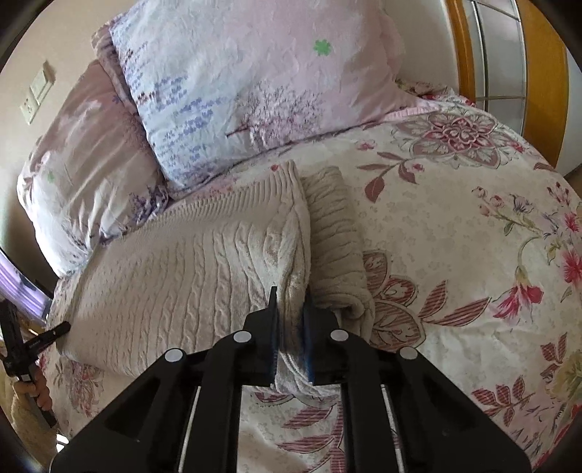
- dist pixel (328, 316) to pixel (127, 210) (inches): 15
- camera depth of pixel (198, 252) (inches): 8
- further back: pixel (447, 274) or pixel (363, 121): pixel (363, 121)
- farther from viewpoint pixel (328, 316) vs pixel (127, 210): pixel (127, 210)
